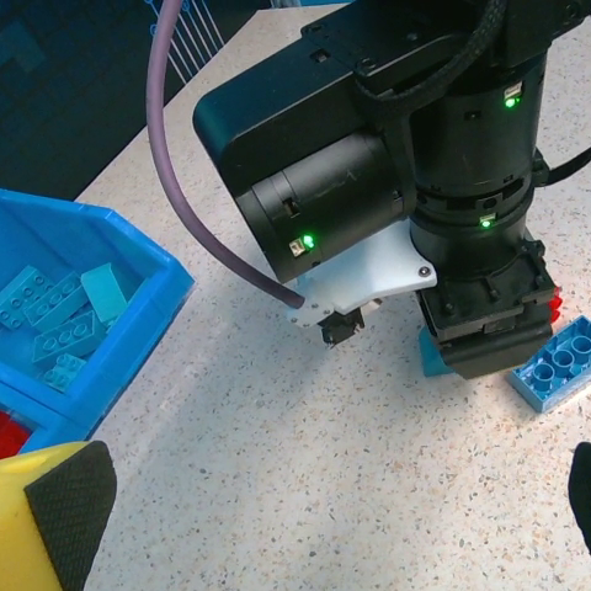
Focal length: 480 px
(1) If the frame were rotated by two half-turns, where would the light blue lego at (576, 353) sit relative to the blue brick at (79, 335), right or left?
Solution: right
(2) Which way in the image would the light blue lego at (576, 353) need to slide to cover the blue brick at (79, 335), right or left?
Solution: left
